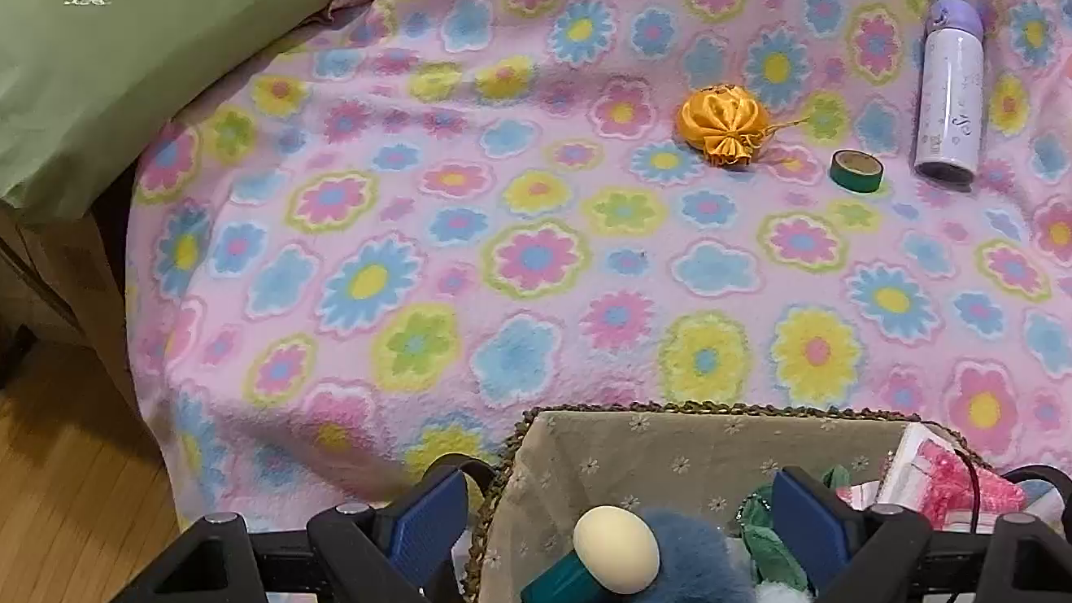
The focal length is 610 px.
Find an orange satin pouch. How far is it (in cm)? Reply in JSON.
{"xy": [723, 123], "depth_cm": 48.6}
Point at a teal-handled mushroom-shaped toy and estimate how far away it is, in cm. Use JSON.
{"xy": [594, 561], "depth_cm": 21.6}
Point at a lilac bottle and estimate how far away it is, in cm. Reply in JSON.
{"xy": [950, 98], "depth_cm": 47.7}
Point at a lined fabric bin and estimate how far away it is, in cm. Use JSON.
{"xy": [660, 447], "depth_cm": 29.8}
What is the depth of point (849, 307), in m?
0.353
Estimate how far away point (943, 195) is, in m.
0.488
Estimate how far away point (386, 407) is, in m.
0.298
